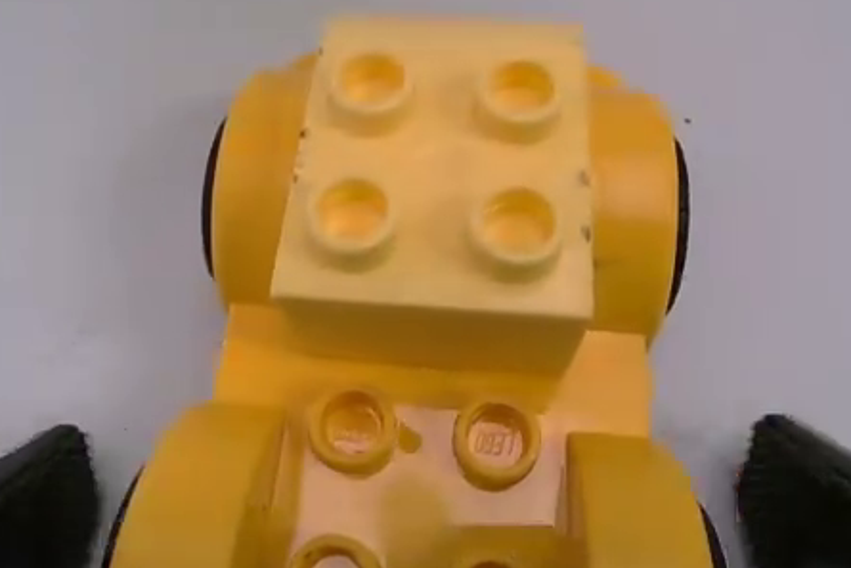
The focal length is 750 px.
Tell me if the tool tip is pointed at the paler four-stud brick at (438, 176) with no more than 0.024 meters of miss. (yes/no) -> no
